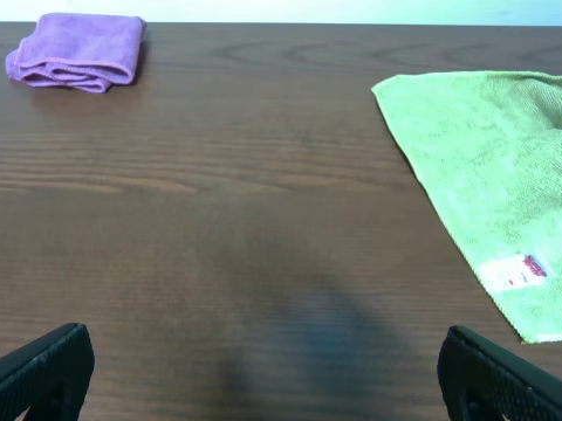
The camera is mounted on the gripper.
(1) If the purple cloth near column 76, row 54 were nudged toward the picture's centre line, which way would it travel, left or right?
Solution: right
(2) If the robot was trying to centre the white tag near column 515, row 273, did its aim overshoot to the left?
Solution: yes
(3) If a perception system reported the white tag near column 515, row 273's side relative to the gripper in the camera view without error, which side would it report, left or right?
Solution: right
